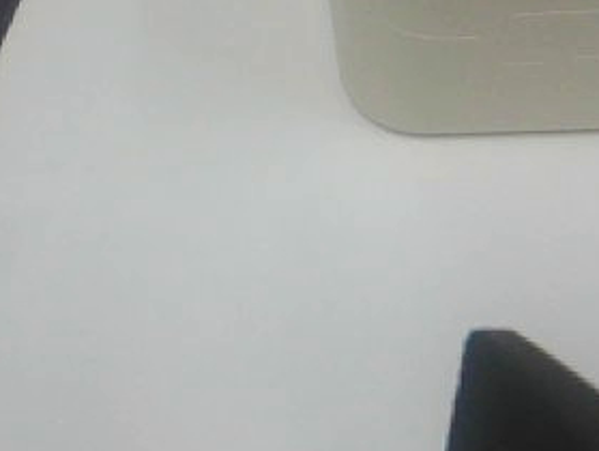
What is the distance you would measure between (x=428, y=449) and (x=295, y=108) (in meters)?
0.155

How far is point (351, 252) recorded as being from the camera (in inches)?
16.77

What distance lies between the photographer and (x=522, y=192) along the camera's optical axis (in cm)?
44.8

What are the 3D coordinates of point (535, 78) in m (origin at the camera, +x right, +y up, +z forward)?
(0.089, 0.057, 0.426)

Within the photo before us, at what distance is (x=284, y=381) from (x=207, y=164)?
10.1 centimetres

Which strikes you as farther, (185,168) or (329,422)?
(185,168)

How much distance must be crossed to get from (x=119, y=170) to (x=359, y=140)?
10.2 centimetres

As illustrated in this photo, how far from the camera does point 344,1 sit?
1.385 feet

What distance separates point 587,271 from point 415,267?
0.208 feet

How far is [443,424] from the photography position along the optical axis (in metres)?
0.391

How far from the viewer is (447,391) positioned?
0.397 meters

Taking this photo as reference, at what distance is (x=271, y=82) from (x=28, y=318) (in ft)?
0.496

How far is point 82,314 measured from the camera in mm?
403

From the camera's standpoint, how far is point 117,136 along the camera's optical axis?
0.449 m

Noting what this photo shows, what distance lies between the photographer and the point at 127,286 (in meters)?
0.410

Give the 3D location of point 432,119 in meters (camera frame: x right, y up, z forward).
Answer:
(0.054, 0.044, 0.447)

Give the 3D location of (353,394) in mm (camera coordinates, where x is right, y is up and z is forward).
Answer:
(18, -59, 394)

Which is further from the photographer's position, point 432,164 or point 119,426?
point 432,164

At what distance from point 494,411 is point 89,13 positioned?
409mm

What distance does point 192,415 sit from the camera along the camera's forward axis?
38.4 centimetres

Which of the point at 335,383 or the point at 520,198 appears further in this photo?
the point at 520,198
